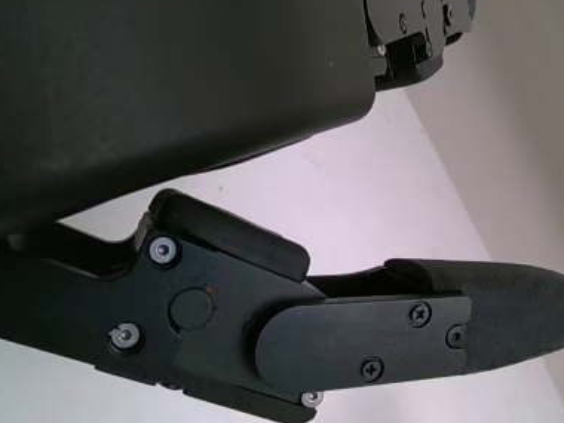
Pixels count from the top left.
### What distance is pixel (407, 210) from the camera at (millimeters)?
About 388 mm

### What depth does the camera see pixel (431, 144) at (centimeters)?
About 48.9 cm

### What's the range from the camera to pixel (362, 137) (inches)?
About 14.8 in

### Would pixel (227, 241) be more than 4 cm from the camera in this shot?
Yes

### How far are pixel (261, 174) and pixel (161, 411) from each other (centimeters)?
About 12.4 cm

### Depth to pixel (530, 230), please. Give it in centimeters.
About 53.0 cm

